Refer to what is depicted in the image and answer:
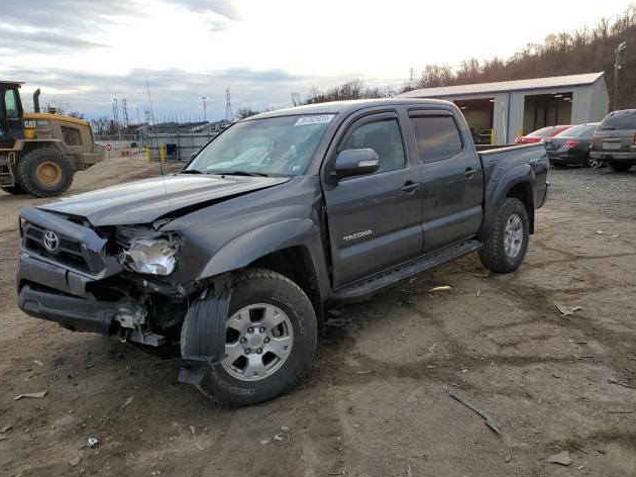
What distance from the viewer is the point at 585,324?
4.33 m

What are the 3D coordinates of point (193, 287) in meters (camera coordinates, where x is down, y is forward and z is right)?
(0.28, 2.93, -0.71)

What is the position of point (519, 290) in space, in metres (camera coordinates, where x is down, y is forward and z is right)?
(0.53, 5.25, 2.06)

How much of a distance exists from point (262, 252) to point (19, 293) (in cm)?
174

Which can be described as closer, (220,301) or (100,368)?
(220,301)

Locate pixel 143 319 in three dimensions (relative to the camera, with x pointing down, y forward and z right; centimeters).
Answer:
(48, 301, -102)

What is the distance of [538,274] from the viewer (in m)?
5.76

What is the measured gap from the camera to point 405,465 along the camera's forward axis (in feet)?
8.68

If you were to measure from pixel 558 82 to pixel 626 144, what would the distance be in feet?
86.3

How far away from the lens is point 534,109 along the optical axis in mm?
47850

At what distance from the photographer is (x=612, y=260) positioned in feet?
20.1

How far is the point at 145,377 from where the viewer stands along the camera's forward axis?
145 inches

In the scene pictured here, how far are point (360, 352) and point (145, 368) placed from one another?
1620mm

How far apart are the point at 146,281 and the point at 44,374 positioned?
5.08ft

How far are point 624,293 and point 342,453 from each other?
145 inches

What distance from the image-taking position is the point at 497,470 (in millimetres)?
2578

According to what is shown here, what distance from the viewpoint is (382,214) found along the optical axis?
4061 mm

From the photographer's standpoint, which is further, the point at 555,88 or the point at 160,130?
the point at 555,88

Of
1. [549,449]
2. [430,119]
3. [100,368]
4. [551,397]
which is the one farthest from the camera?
[430,119]

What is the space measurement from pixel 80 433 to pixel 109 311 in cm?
74

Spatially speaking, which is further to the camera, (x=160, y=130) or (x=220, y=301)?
(x=160, y=130)

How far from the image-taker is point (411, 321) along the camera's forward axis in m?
4.53

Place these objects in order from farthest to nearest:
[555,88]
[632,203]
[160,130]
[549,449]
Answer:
1. [555,88]
2. [160,130]
3. [632,203]
4. [549,449]
